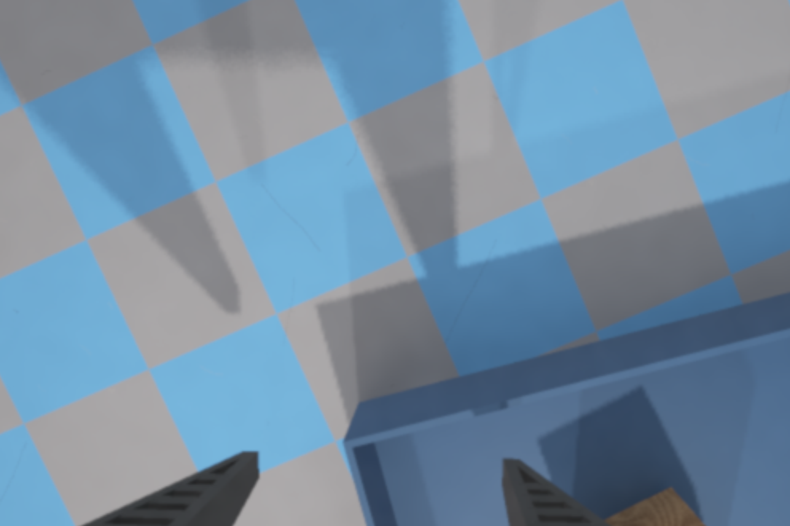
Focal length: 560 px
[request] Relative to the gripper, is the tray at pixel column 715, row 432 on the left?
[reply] No.
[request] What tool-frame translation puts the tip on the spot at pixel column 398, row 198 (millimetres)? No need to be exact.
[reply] Right 2 mm, up 70 mm and forward 40 mm.
